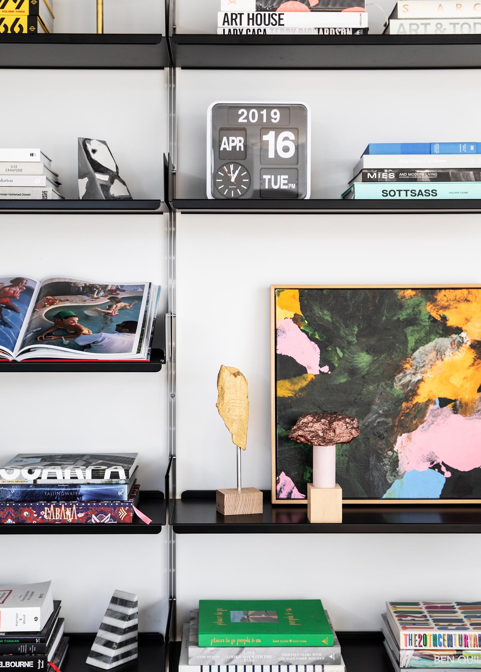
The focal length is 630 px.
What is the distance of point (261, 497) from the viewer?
151 cm

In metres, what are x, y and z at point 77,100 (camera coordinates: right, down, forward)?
(-0.43, -0.62, 1.65)

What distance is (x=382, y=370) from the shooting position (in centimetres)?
165

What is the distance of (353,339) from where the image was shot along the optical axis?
1649 millimetres

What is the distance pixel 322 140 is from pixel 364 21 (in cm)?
30

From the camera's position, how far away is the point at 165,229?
5.45 ft

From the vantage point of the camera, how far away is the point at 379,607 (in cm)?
172

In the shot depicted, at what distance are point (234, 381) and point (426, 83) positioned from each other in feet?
3.12

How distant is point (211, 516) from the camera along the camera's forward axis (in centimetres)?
151

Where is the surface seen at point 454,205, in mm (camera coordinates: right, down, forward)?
(489, -298, 1459)

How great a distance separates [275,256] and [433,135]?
0.53m

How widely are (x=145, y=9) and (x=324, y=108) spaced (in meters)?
0.54

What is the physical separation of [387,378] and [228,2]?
0.99m

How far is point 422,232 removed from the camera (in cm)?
169

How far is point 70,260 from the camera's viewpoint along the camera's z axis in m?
1.66

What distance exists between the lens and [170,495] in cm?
168

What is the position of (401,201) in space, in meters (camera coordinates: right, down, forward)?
(0.37, -0.31, 1.46)

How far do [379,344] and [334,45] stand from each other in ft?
2.42
